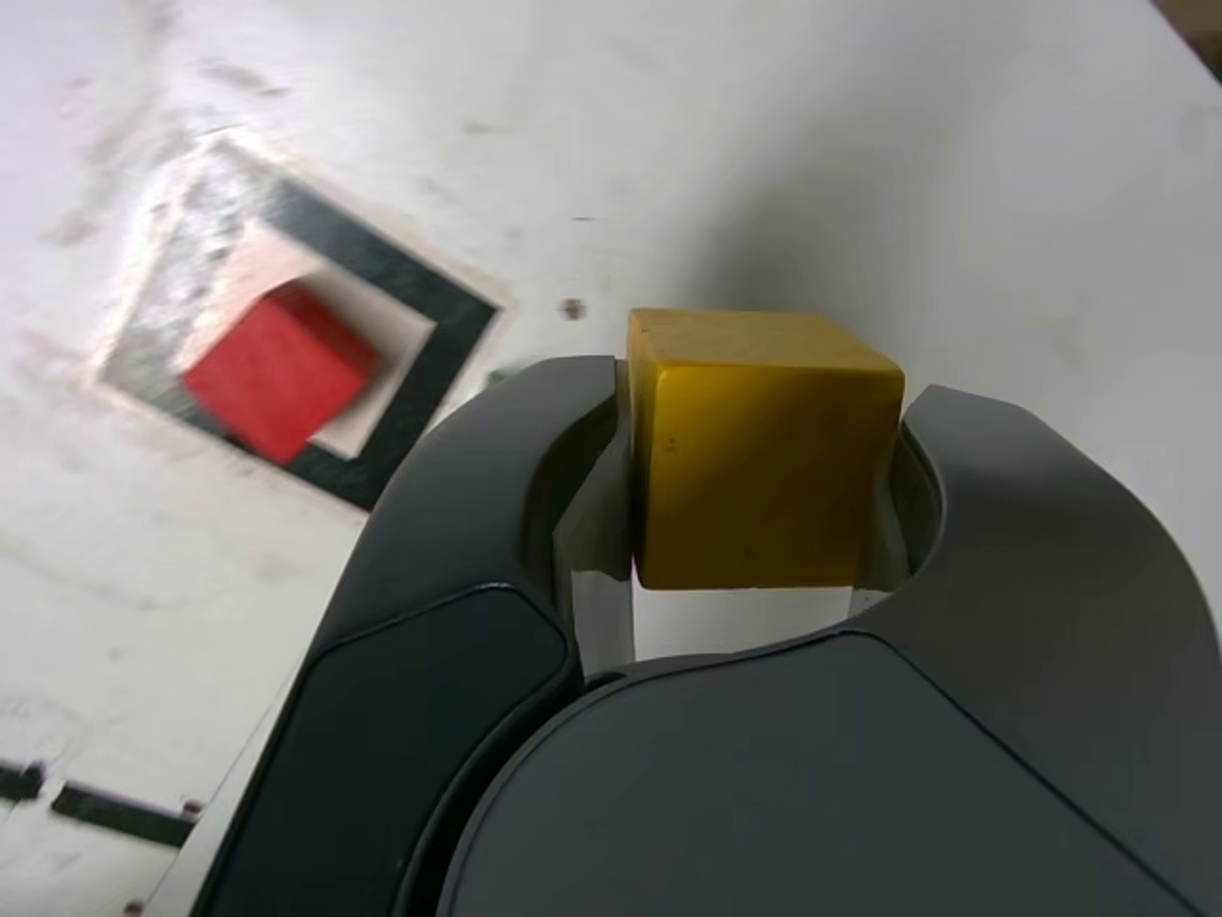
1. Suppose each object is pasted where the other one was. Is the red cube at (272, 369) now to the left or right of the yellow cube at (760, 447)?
right
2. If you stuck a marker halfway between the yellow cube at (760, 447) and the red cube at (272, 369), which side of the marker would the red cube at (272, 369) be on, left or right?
left
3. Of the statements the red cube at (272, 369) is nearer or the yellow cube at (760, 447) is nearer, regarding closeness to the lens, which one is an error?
the red cube is nearer
